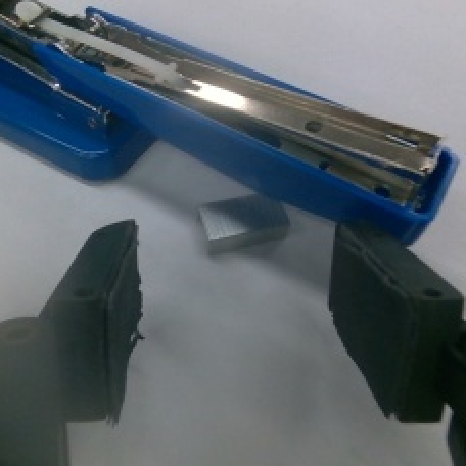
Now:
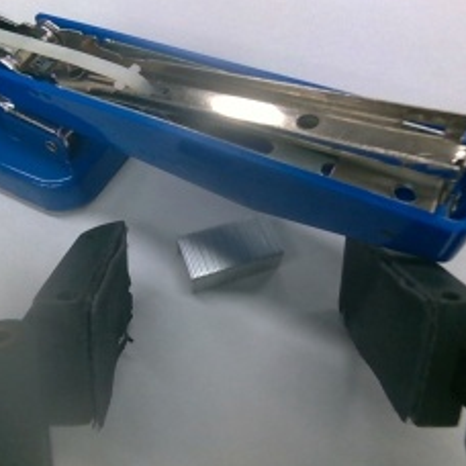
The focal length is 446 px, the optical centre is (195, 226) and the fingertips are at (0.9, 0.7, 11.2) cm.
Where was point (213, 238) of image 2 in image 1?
[229, 208]
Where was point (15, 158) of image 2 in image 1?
[58, 131]
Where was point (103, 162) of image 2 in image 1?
[136, 139]
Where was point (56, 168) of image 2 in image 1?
[94, 142]
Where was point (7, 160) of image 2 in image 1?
[50, 133]
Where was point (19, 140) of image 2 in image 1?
[63, 116]
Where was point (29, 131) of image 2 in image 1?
[73, 109]
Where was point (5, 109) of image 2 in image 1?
[53, 88]
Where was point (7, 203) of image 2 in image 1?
[48, 171]
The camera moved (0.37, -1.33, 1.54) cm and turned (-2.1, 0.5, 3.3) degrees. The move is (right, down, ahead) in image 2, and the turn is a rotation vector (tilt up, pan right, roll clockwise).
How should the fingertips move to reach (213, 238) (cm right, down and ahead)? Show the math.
Match in image 1: (229, 208)
Lens distortion: small
Corrected for the turn = (229, 208) rotated by (2.1, -0.5, -3.3) degrees = (224, 190)
Shift in y = 190 - 238 = -48 px
Pixels from centre = 190 - 226 = -36 px
Depth = (focal length · move down - pixels from centre · move ahead) / shift = (446 · (-1.33) - (-36) · 1.54) / (-48) = (-593.18 - (-55.44)) / (-48) = -537.74 / (-48) = 11.2 cm
Right of the camera = (x - centre x) · depth / focal length = (213 - 195) · 11.2 / 446 = 0.5 cm
Down from the camera = (y - centre y) · depth / focal length = (238 - 226) · 11.2 / 446 = 0.3 cm
From the fingertips = (right, down, depth) - fingertips = (0.5, 0.3, 11.2) - (0.9, 0.7, 11.2) = (-0.4, -0.4, 0.0) cm
Between the fingers? yes
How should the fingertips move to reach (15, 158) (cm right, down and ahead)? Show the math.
Match in image 1: (58, 131)
Lens distortion: small
Corrected for the turn = (58, 131) rotated by (2.1, -0.5, -3.3) degrees = (47, 122)
Shift in y = 122 - 158 = -36 px
Pixels from centre = 122 - 226 = -104 px
Depth = (focal length · move down - pixels from centre · move ahead) / shift = (446 · (-1.33) - (-104) · 1.54) / (-36) = (-593.18 - (-160.16)) / (-36) = -433.02 / (-36) = 12.0 cm
Right of the camera = (x - centre x) · depth / focal length = (15 - 195) · 12.0 / 446 = -4.8 cm
Down from the camera = (y - centre y) · depth / focal length = (158 - 226) · 12.0 / 446 = -1.8 cm
From the fingertips = (right, down, depth) - fingertips = (-4.8, -1.8, 12.0) - (0.9, 0.7, 11.2) = (-5.7, -2.5, 0.8) cm
Between the fingers? no
